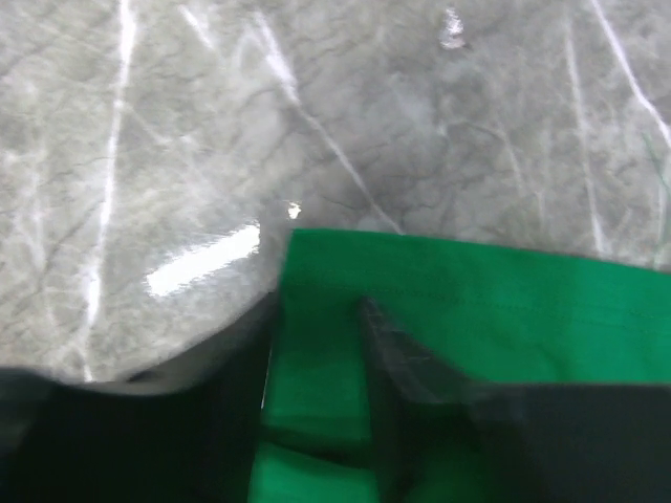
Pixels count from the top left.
The spot at pixel <107, 119> and the spot at pixel <606, 375>: distance? Use cm. 20.6 centimetres
Checking: how far is the spot at pixel <107, 119> from my camera right now? Use cm. 14.2 centimetres
distance camera the spot at pixel <517, 156>
Use cm. 14.6 centimetres
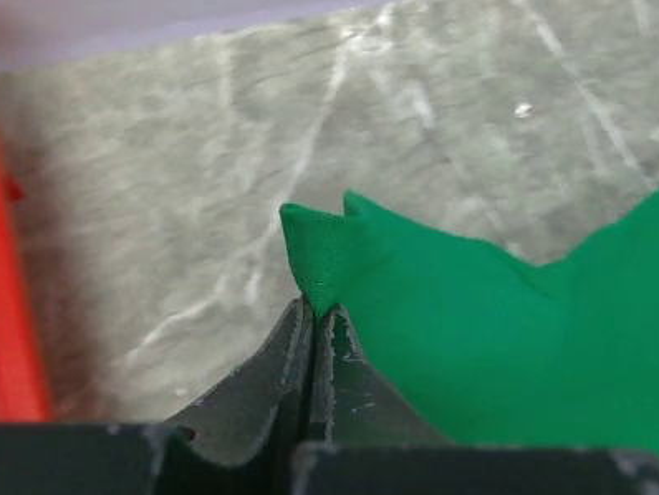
The spot at pixel <492, 42> and the spot at pixel <656, 90>: distance? Use cm. 10.7 centimetres
Checking: how far is the spot at pixel <505, 275> from my camera right now? Use cm. 33.7 centimetres
distance camera the spot at pixel <432, 4>
Use cm. 39.7 centimetres
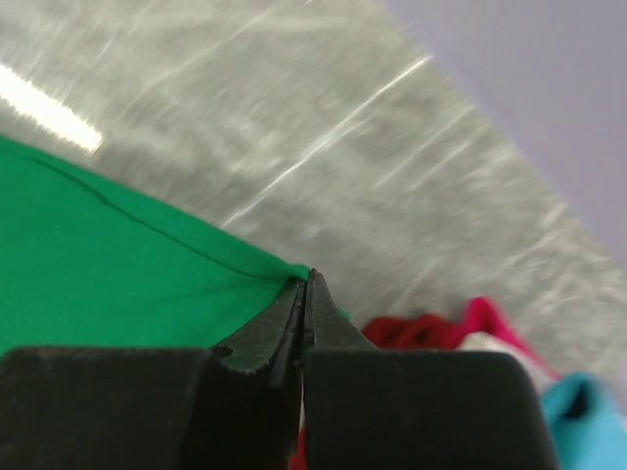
The spot at pixel <309, 156> and the spot at pixel <75, 235>: distance? Use cm. 12.6 centimetres
Checking: how far is the spot at pixel <309, 156> from my camera right now? Use cm. 22.0 centimetres
distance camera the spot at pixel <75, 235>
Use cm. 18.6 centimetres
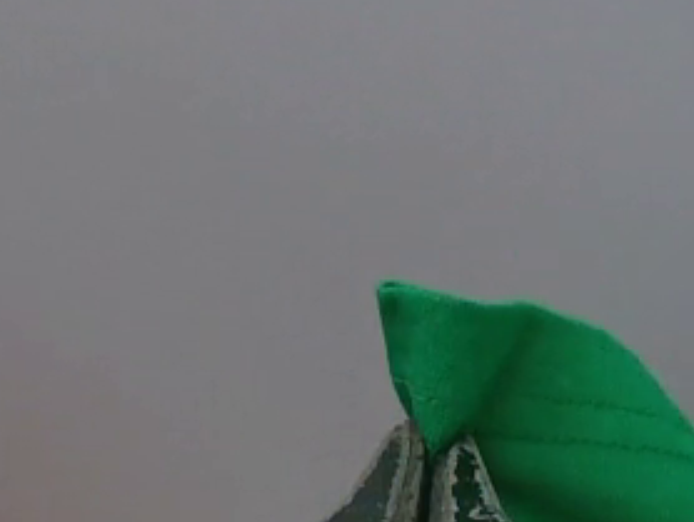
The spot at pixel <348, 121> and the spot at pixel <151, 23>: distance? Use cm. 13.5 centimetres
Checking: how far is the spot at pixel <443, 18> from my camera right now? Use cm. 65.3 centimetres
distance camera the spot at pixel <96, 420>
Use cm. 66.4 centimetres
